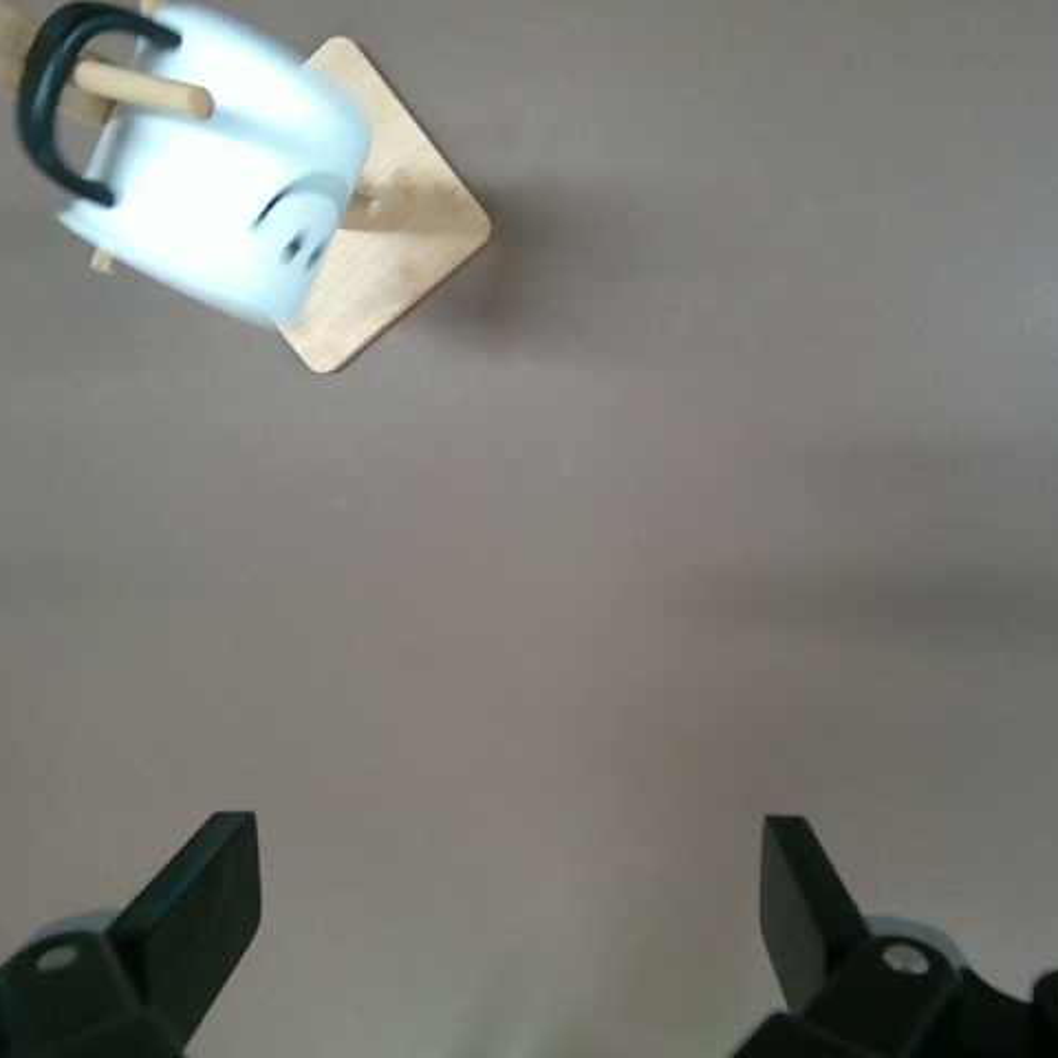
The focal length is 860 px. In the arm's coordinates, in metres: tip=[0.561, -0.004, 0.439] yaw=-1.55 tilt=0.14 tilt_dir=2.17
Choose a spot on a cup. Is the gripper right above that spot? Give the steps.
Cup: at (221, 208)
Where the gripper would land: (624, 522)
Gap right in the picture ≈ -0.127 m
Gap up in the picture ≈ 0.156 m
Picture right, in the arm's axes = (cos(yaw), sin(yaw)) = (cos(-1.55), sin(-1.55)) = (0.021, -1.000)
Picture up, in the arm's axes = (-sin(yaw), cos(yaw)) = (1.000, 0.021)
Move = gap right · picture right + gap up · picture up = -0.127 · (0.021, -1.000) + 0.156 · (1.000, 0.021) = (0.153, 0.130) m
New position = tip + move = (0.561, -0.004) + (0.153, 0.130) = (0.714, 0.126) m
Distance to move = √(0.153² + 0.130²) = 0.201 m
Lined up (within 0.02 m)? 0.201 ≥ 0.02, so no
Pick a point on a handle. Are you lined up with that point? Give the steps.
Handle: at (51, 60)
Where the gripper would land: (624, 522)
Gap right in the picture ≈ -0.165 m
Gap up in the picture ≈ 0.196 m
Picture right, in the arm's axes = (cos(yaw), sin(yaw)) = (cos(-1.55), sin(-1.55)) = (0.021, -1.000)
Picture up, in the arm's axes = (-sin(yaw), cos(yaw)) = (1.000, 0.021)
Move = gap right · picture right + gap up · picture up = -0.165 · (0.021, -1.000) + 0.196 · (1.000, 0.021) = (0.193, 0.169) m
New position = tip + move = (0.561, -0.004) + (0.193, 0.169) = (0.754, 0.165) m
Distance to move = √(0.193² + 0.169²) = 0.257 m
Lined up (within 0.02 m)? 0.257 ≥ 0.02, so no
